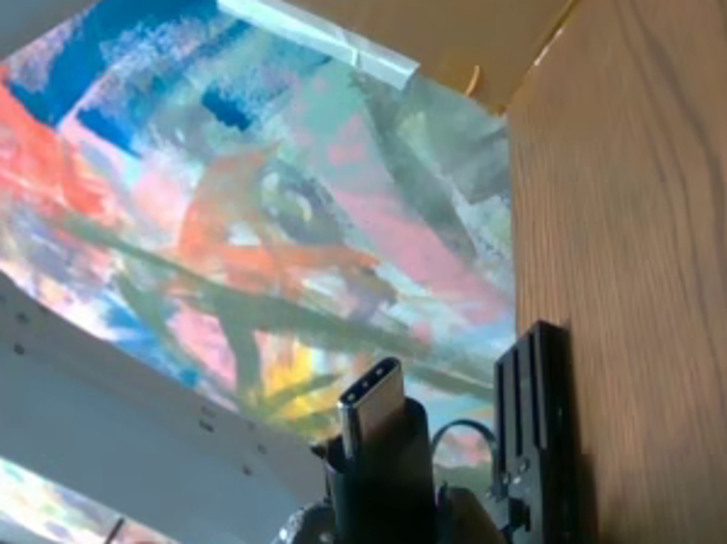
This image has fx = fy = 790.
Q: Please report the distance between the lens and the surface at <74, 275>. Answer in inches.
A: about 45.6 inches
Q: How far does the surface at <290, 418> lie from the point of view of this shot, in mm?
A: about 1365 millimetres
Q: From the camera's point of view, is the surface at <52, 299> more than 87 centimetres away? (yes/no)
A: yes
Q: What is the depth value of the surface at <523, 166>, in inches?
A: about 29.0 inches
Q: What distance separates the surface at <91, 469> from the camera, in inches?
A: about 13.0 inches
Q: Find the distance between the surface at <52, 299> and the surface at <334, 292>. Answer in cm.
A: about 44.2 centimetres
